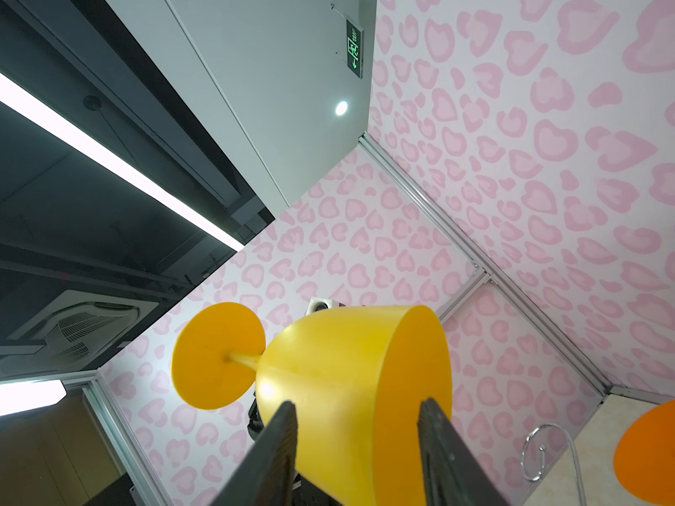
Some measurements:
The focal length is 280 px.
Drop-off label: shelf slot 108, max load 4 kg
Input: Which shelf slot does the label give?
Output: The label gives shelf slot 108.
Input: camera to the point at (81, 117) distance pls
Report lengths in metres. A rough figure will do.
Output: 2.1m
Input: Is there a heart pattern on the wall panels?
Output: Yes, there is.
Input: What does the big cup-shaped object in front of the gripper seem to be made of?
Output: Smooth plastic
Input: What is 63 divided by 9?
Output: 7
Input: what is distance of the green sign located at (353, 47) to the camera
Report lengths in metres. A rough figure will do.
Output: 1.9m
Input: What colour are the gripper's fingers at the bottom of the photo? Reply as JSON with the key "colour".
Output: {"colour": "black"}
